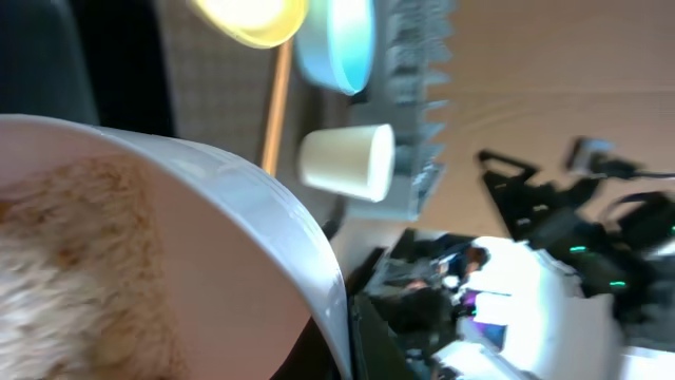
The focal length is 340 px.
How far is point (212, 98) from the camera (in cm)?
23.6
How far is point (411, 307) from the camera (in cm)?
50.6
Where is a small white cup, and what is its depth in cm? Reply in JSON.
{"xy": [345, 162], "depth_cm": 32.7}
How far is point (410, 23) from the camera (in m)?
0.429
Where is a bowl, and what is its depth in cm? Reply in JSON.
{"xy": [348, 24], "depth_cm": 38.2}
